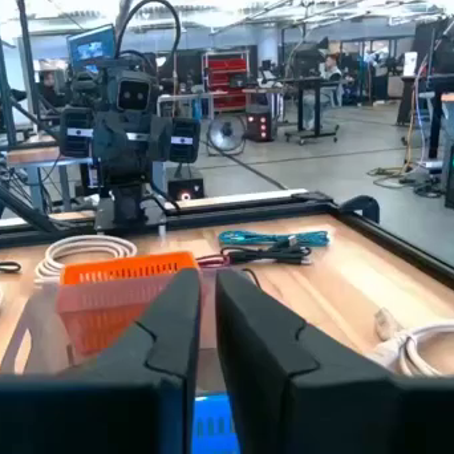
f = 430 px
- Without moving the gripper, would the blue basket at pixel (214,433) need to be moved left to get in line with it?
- yes
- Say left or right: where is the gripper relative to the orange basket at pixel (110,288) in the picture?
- right
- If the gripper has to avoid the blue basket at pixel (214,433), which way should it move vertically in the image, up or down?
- up
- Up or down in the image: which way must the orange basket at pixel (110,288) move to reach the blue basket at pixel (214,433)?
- down
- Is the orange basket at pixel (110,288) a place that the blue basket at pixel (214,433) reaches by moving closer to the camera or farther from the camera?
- farther
